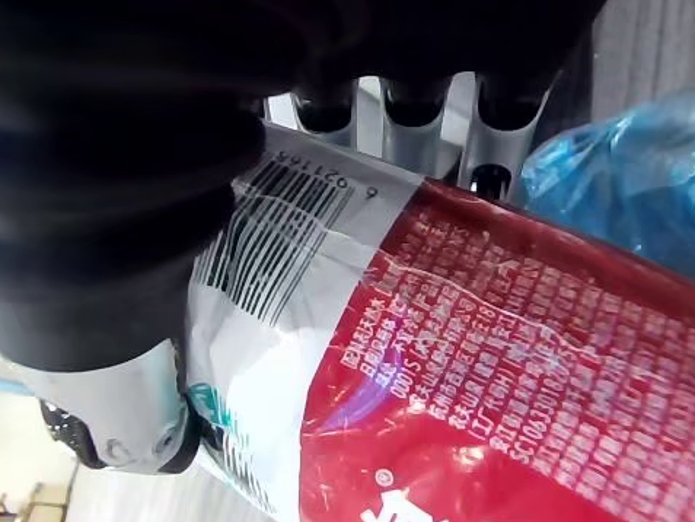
1. Verify: the red label at 582,425 has smaller depth from the camera than the spot at pixel 115,438. Reply YES or NO.
YES
2. How far is the red label at 582,425 away from the spot at pixel 267,384 in centimeters?
4.8 centimeters
3. depth check: the spot at pixel 662,57 vs the spot at pixel 267,384, which is farther
The spot at pixel 662,57
4. Could you estimate how far the spot at pixel 376,374 is from the camera in centimeters?
6.6 centimeters
5. Is it the case that the spot at pixel 153,455 is closer to the camera than the spot at pixel 466,426? Reply YES or NO.
NO
